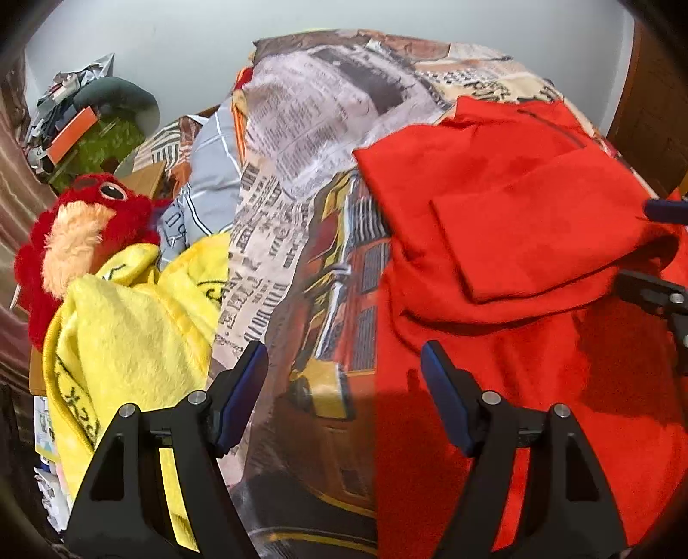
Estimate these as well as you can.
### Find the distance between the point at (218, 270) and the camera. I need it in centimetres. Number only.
23.7

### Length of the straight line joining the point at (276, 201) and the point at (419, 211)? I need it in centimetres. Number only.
17.0

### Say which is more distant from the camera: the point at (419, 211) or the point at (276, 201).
point at (276, 201)

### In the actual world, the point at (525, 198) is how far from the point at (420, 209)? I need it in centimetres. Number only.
9.6

